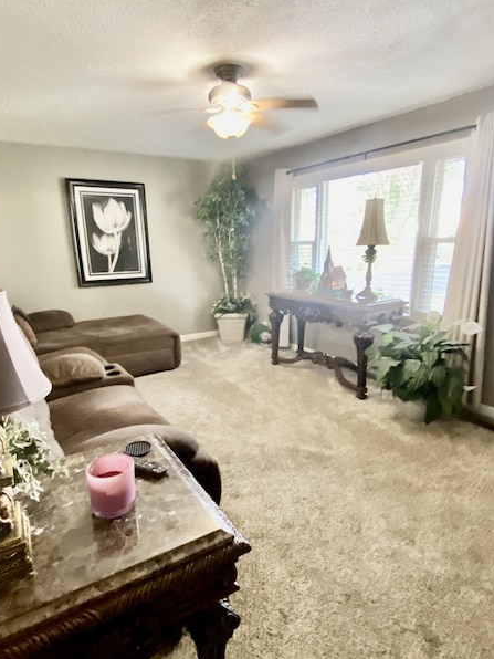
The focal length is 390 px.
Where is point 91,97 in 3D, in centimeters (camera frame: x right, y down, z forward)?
(-110, -161, 276)

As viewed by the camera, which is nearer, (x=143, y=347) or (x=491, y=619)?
(x=491, y=619)

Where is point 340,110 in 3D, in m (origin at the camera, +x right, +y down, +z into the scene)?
(0.73, -1.72, 3.19)

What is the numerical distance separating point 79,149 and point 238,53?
111 inches

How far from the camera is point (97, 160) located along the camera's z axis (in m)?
4.41

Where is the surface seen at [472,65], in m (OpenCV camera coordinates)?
(1.33, -1.56, 2.45)

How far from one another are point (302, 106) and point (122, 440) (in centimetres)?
226

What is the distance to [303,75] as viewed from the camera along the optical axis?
250cm

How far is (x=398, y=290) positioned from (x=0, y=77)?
332cm

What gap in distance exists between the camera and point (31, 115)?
3124 mm

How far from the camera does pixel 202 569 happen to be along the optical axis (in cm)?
87

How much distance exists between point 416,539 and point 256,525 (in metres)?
0.73

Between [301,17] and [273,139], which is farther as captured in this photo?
[273,139]

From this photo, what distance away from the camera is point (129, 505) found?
98cm

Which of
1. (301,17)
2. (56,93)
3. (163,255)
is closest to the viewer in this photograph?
(301,17)

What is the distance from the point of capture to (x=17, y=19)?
175 cm

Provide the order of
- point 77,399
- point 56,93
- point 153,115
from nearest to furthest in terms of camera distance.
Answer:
point 77,399
point 56,93
point 153,115

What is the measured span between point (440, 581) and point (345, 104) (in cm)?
309

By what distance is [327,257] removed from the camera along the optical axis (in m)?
3.90

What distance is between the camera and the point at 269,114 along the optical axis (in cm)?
328

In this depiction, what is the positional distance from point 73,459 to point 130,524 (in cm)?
40

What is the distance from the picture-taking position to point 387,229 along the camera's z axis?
3579 mm

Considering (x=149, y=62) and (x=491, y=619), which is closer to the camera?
(x=491, y=619)
